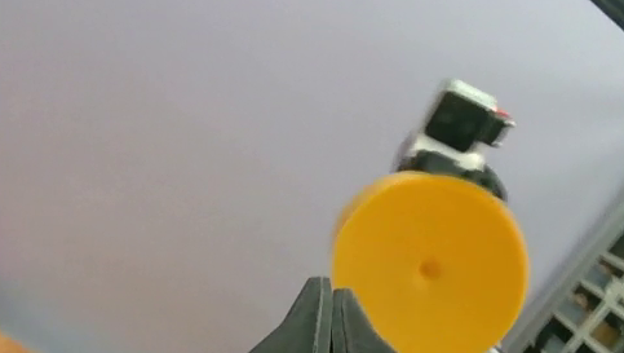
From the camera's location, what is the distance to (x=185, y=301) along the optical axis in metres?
0.899

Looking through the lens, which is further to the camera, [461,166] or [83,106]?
[83,106]

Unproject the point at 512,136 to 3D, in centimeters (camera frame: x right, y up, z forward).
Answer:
(31.7, 6.3, 87.7)

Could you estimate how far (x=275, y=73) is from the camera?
84.9 centimetres

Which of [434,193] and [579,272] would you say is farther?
[579,272]

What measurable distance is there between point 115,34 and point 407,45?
42.8 cm

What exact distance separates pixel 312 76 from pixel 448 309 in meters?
0.667

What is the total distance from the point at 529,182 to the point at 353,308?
84.6cm

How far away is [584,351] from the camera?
4.928m

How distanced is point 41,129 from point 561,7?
80.3 centimetres

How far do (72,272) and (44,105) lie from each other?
0.850 ft

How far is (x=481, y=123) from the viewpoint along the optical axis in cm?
40.6

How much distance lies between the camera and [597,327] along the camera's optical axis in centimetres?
498.5

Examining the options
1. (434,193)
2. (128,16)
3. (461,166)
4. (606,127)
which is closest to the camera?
(434,193)

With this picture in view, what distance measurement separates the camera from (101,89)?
84.4 centimetres

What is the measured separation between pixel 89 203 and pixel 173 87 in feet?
0.731

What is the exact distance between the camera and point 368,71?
2.799 ft

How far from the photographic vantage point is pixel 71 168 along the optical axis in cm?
86.0

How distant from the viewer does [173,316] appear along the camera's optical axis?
0.901m

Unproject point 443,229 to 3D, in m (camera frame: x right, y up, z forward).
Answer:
(0.052, -0.021, 0.217)

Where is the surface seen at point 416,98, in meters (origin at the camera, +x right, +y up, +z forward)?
(0.161, 0.118, 0.863)

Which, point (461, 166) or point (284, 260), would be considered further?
point (284, 260)

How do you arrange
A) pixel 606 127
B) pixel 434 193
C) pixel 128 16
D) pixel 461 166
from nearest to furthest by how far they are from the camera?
1. pixel 434 193
2. pixel 461 166
3. pixel 128 16
4. pixel 606 127
